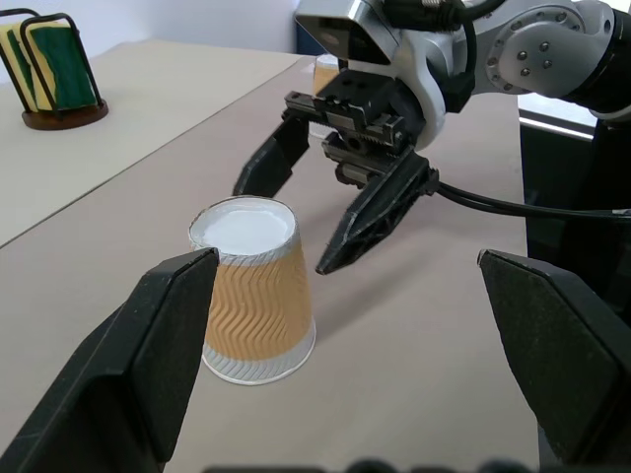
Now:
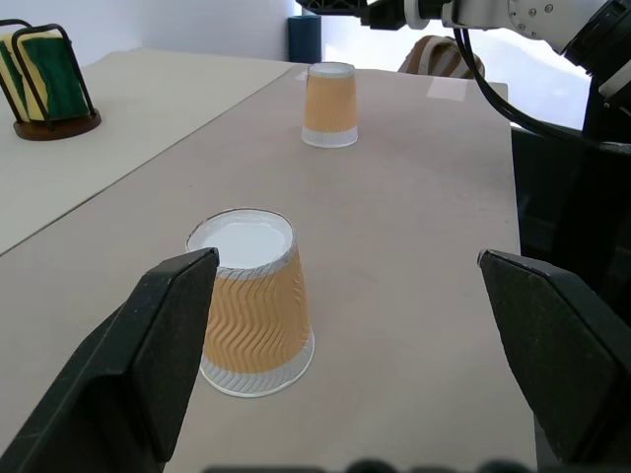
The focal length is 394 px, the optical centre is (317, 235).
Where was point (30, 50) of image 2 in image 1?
[38, 40]
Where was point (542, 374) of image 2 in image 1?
on the gripper
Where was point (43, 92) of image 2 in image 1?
[51, 82]
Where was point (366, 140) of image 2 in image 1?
hidden
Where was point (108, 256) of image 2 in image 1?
[114, 244]
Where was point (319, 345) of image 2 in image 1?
[322, 335]
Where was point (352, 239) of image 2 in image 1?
hidden
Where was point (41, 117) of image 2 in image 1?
[50, 107]
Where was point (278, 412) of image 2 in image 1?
[279, 400]
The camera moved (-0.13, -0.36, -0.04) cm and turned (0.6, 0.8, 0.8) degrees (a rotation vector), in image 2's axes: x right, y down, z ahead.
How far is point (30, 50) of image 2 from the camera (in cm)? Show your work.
In image 1: (38, 40)
Lens distortion: small
With the camera's turn undone = (38, 40) rotated by (-0.6, -0.8, -0.8) degrees = (28, 47)
Parallax in y = 47 - 50 = -3 px, too small to triangulate
Depth by eye ≈ 46.0 cm
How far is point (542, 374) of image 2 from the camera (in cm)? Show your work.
In image 1: it moves with the camera, so can't triangulate
Depth by eye ≈ 7.6 cm
